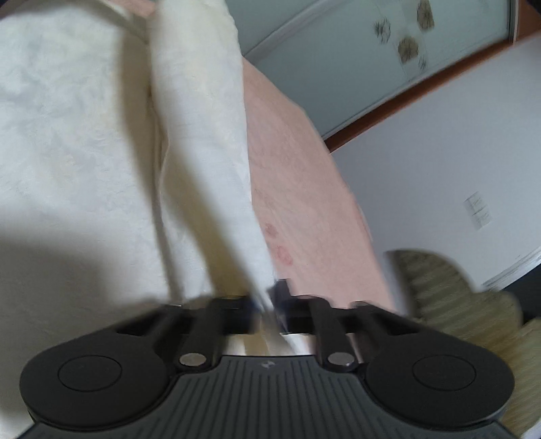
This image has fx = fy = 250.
range offset pixel (281, 16) behind pixel (141, 260): 56 centimeters
distance between pixel (350, 119) and pixel (225, 279): 154 centimeters
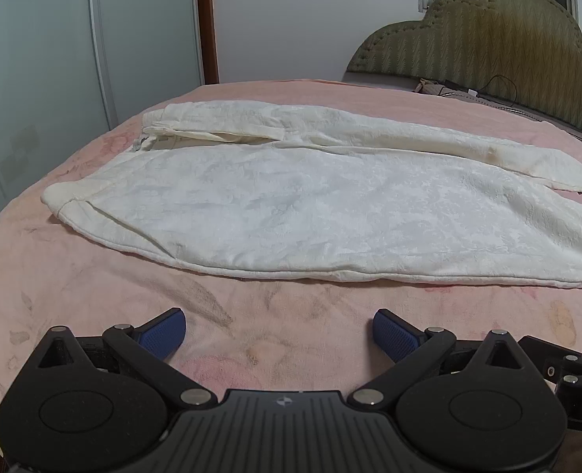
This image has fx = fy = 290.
range offset the padded olive headboard at (484, 45) behind the pink bed cover at (90, 286): 87 centimeters
distance between the pink bed cover at (90, 286) and the padded olive headboard at (484, 45): 179 centimeters
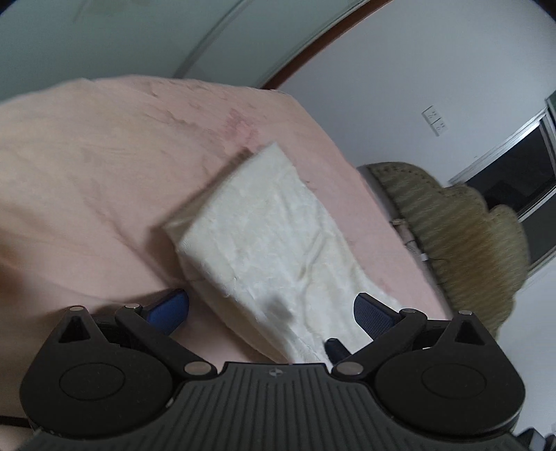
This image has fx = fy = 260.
range offset the white wall at (417, 69) behind pixel (102, 88): 98 centimeters
distance between the white wall at (417, 69) and the woven chair at (462, 236): 110 centimeters
